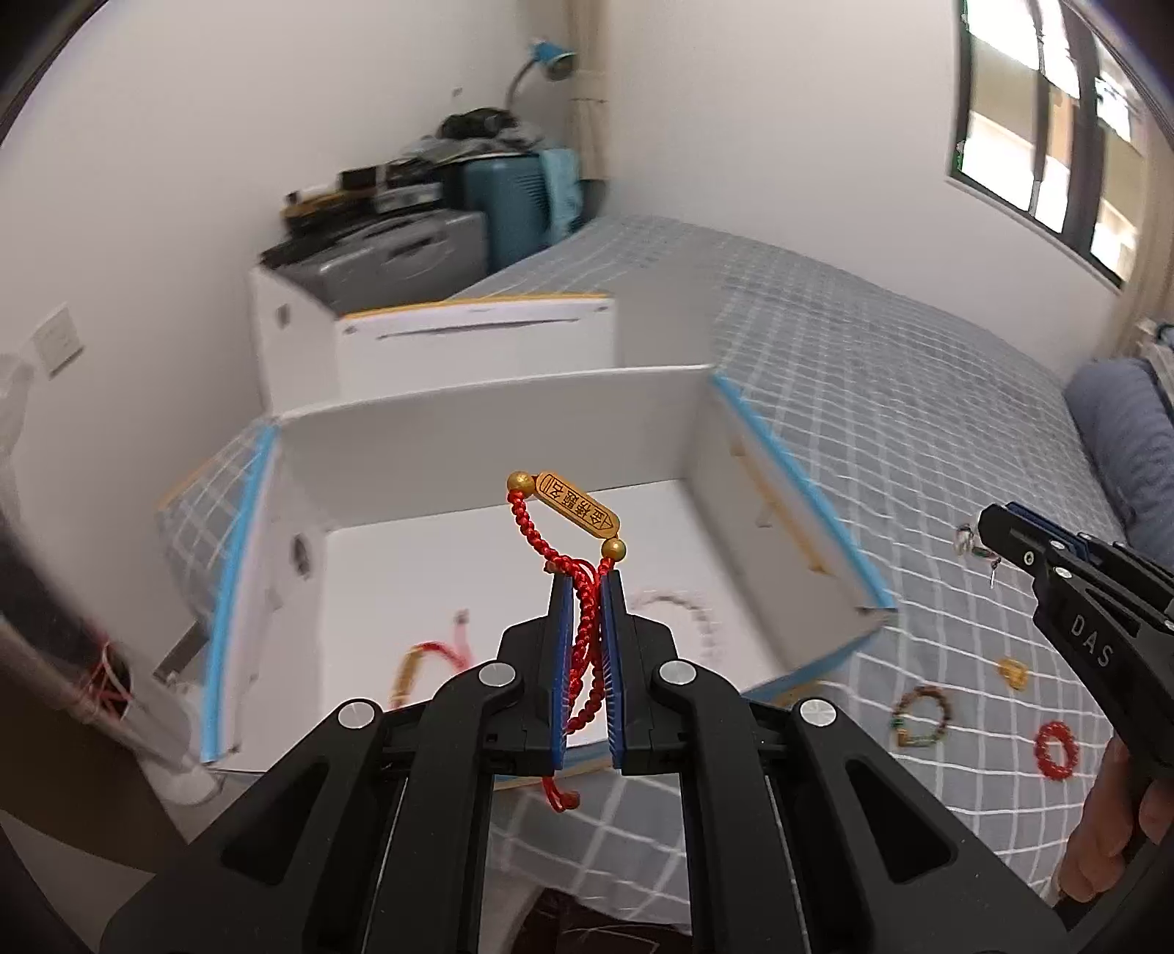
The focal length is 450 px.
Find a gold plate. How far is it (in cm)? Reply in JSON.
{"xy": [560, 494], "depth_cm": 13.2}
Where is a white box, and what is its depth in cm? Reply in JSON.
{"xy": [376, 521], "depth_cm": 34.5}
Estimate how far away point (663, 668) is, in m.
0.08
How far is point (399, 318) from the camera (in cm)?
46.7
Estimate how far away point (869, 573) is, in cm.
20.3
